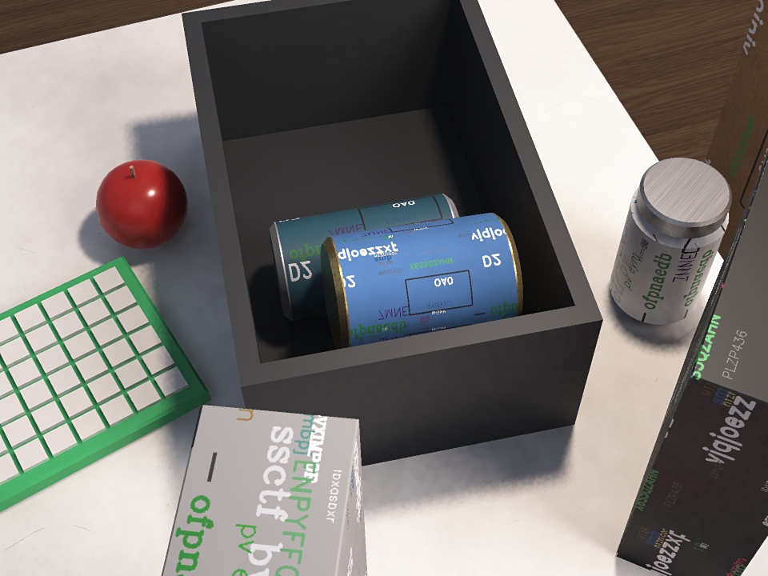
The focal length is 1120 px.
[request] what depth is pixel (704, 472) at
A: 307 mm
B: 546 mm
[reply] B: 546 mm
[request] distance from the can at pixel (420, 278) to the jar at pixel (670, 240)?
A: 252 mm
B: 159 mm
[reply] B: 159 mm
[request] Ranking pixel (307, 489) and pixel (102, 518) by distance from the camera, which comes out farther?
A: pixel (102, 518)
B: pixel (307, 489)
[reply] A: pixel (102, 518)
[request] I'm checking: the can at pixel (420, 278) further than 500 mm from the camera?
A: Yes
B: No
[reply] A: Yes
[request] Which has the larger distance to the camera, pixel (291, 168) or the jar at pixel (670, 240)?
A: the jar at pixel (670, 240)
B: pixel (291, 168)
[reply] B: pixel (291, 168)
